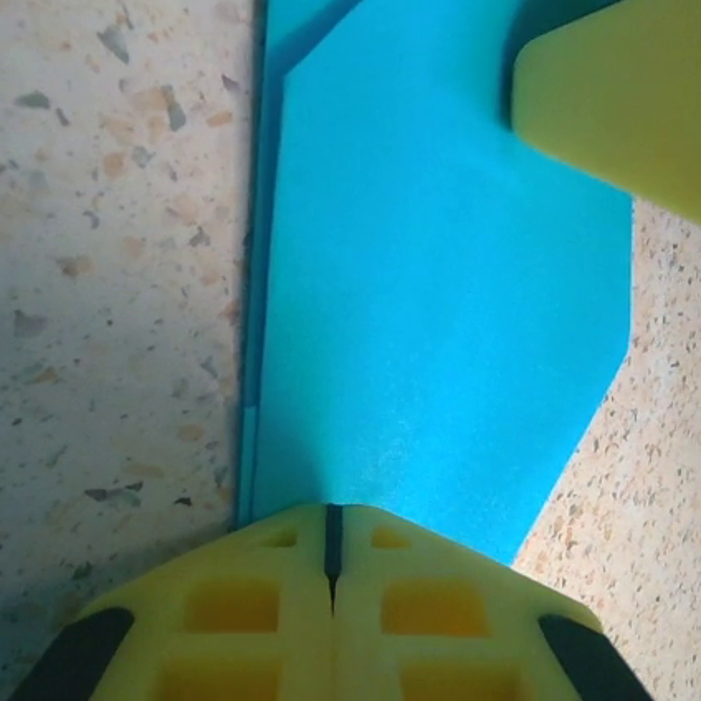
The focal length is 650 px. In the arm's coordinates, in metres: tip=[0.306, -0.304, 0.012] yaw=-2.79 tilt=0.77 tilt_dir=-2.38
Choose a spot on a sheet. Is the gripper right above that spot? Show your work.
Sheet: at (442, 321)
Spot straight below the gripper: (319, 530)
Offset right in the image ≈ 0.021 m
Offset up in the image ≈ 0.029 m
Image right, in the arm's axes = (cos(yaw), sin(yaw)) = (cos(-2.79), sin(-2.79)) = (-0.939, -0.344)
Image up, in the arm's axes = (-sin(yaw), cos(yaw)) = (0.344, -0.939)
Move = offset right × image right + offset up × image up = 0.021 × (-0.939, -0.344) + 0.029 × (0.344, -0.939) = (-0.010, -0.034) m
New position = tip + move = (0.306, -0.304) + (-0.010, -0.034) = (0.296, -0.338) m
Length of the move = √((-0.010)² + (-0.034)²) = 0.035 m
Lined up (within 0.02 m)? 0.035 ≥ 0.02, so no
